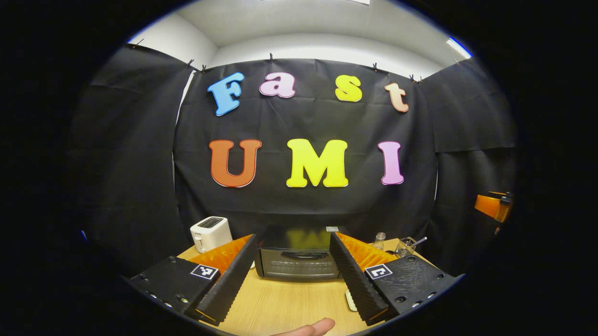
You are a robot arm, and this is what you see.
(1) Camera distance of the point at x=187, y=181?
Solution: roughly 762 millimetres
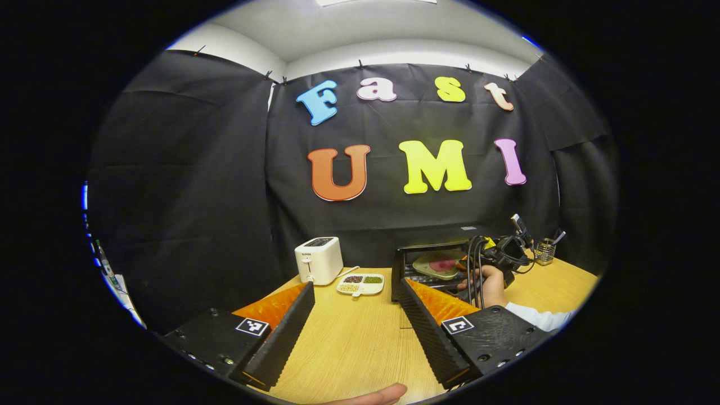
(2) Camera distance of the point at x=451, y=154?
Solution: roughly 807 millimetres
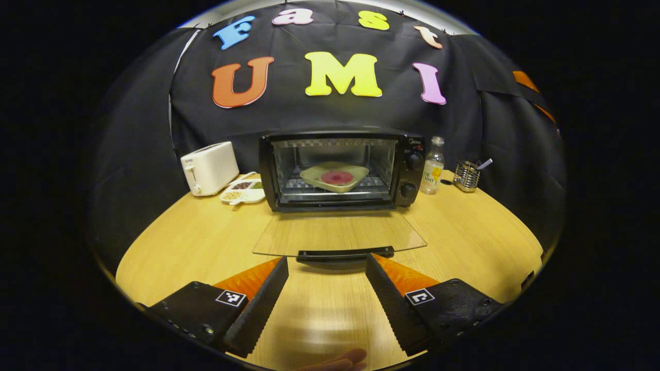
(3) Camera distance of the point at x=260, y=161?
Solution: roughly 329 millimetres
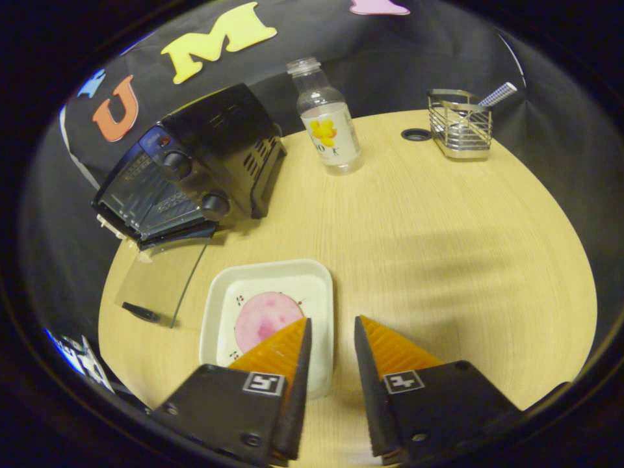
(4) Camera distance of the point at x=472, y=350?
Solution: roughly 97 millimetres
